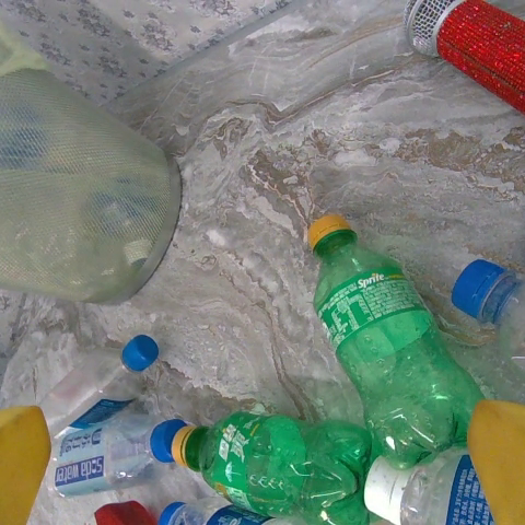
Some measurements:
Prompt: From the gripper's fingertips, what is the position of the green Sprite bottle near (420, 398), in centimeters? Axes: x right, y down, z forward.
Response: (7.9, 3.1, 11.4)

